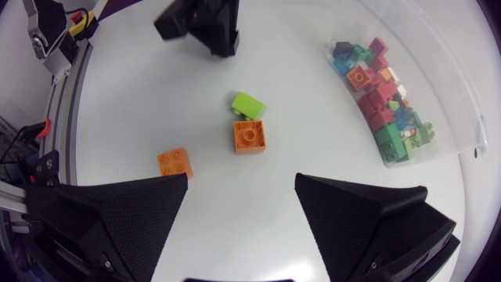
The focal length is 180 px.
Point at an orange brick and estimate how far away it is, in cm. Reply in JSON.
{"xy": [173, 160], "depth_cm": 17.8}
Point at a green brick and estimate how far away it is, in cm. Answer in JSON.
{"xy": [247, 106], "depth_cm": 19.2}
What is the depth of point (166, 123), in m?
0.213
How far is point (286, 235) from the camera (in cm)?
17.1
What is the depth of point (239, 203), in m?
0.183
